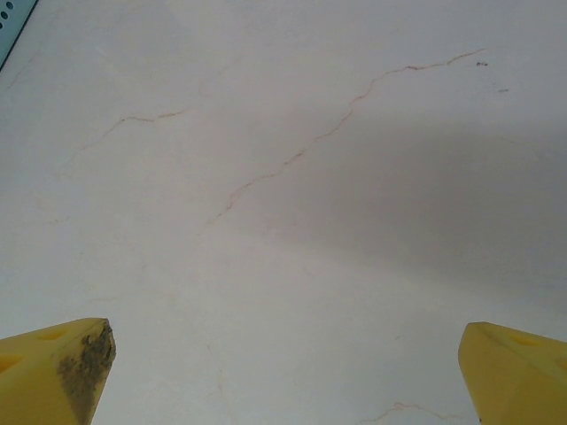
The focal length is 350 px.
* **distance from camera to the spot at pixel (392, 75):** 9 in
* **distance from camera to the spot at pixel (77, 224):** 12 in
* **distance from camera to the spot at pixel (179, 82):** 12 in
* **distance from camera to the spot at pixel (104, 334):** 4 in
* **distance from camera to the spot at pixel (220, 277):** 9 in
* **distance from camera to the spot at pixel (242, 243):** 10 in
